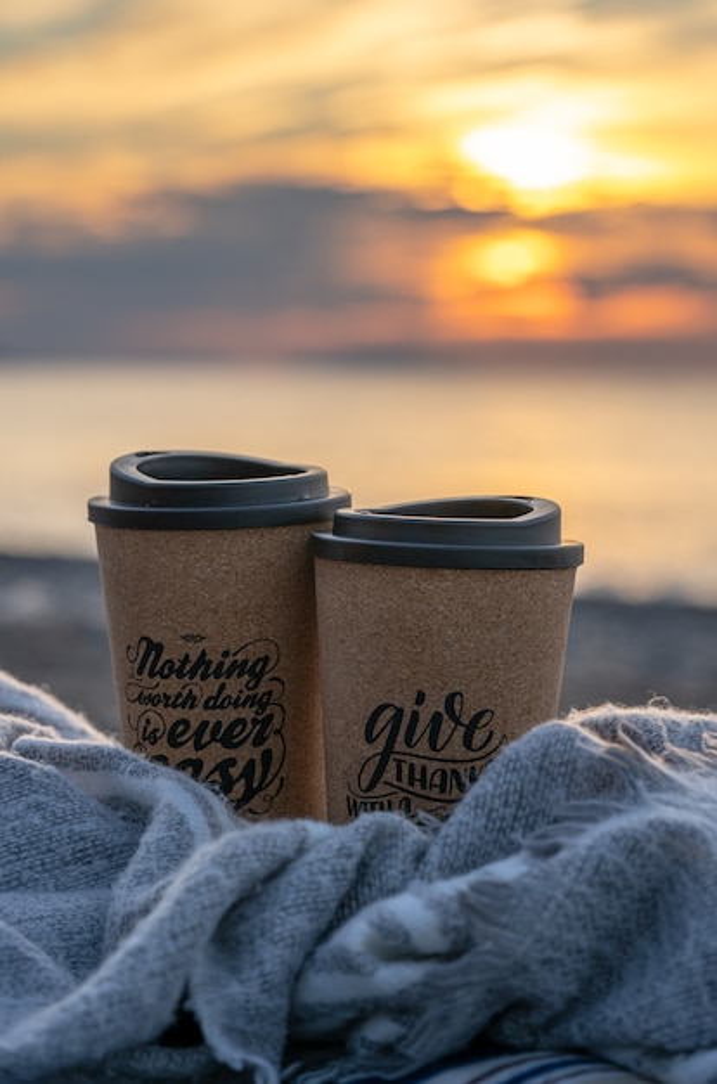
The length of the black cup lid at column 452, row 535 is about 9.2 cm.
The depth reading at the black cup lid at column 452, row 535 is 74.6 cm.
